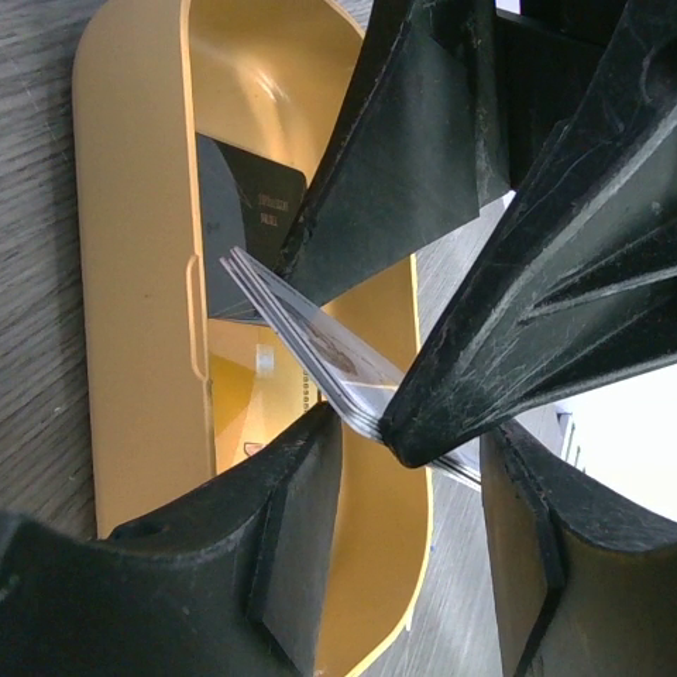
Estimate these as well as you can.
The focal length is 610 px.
Query: What lateral offset separates the tray at column 137, row 282 from the gripper's fingertips? Answer in centimetres. No need to be exact. Return JSON. Positive means right.
Result: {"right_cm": -6}
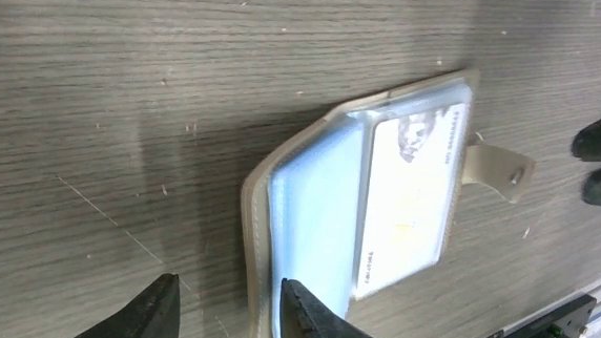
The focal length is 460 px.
Query: What lateral offset separates the whitish credit card at column 410, row 202 from the gripper's fingertips? Answer in centimetres. No need to be exact. Return JSON. Count right as positive.
Result: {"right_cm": 8}
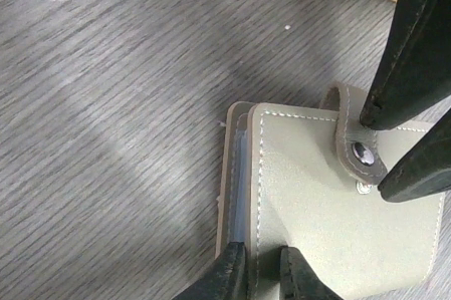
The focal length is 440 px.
Query: What lateral offset separates the metal snap at column 360, row 154 from the gripper's fingertips? Answer in centimetres. No need to be exact. Return JSON. Positive means right.
Result: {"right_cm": 4}
